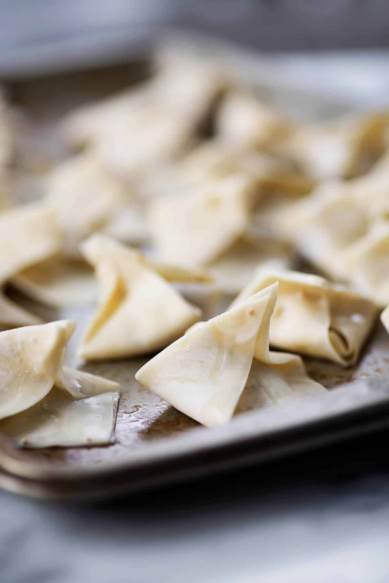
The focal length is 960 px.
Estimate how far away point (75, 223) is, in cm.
51.5
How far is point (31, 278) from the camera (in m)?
0.450
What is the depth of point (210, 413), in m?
0.331
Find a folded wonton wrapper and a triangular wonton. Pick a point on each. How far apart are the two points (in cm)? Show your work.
Folded wonton wrapper: at (226, 365), depth ≈ 34.1 cm
Triangular wonton: at (131, 305), depth ≈ 39.8 cm
Gap across the image ≈ 4.3 cm
Depth gap = 39.8 - 34.1 = 5.7 cm
Total distance = √(gap across the image² + depth gap²) = √(4.3² + 5.7²) = 7.1 cm
